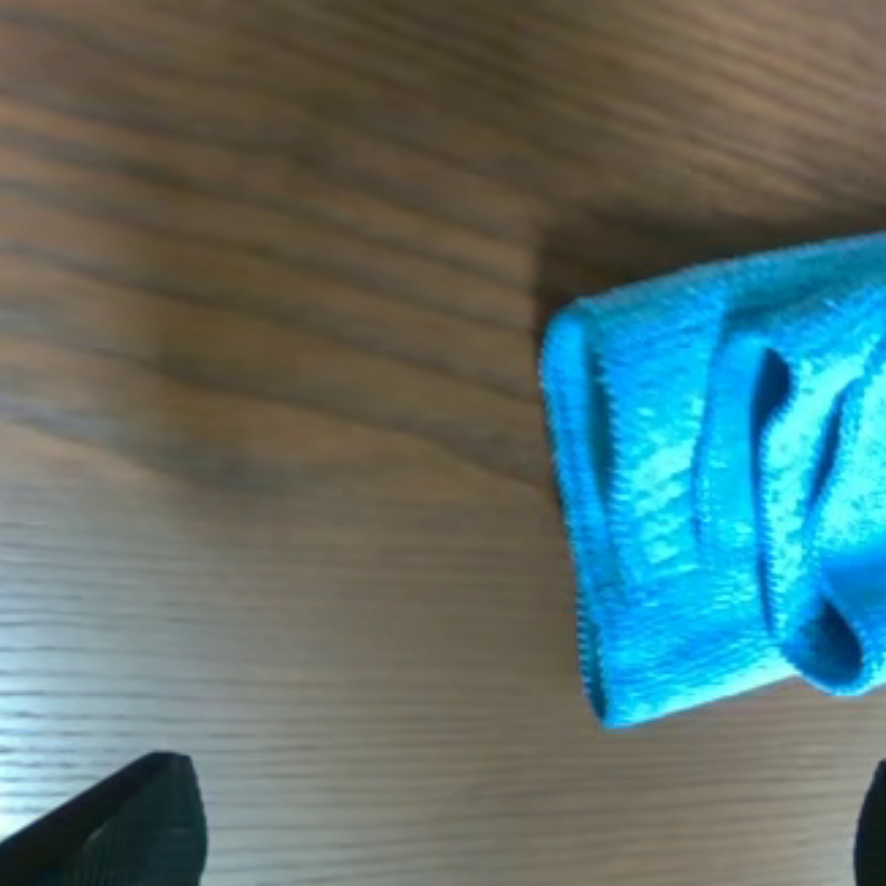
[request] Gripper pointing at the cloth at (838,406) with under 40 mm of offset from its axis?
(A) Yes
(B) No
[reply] (B) No
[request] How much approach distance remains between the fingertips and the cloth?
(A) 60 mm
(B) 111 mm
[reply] (B) 111 mm
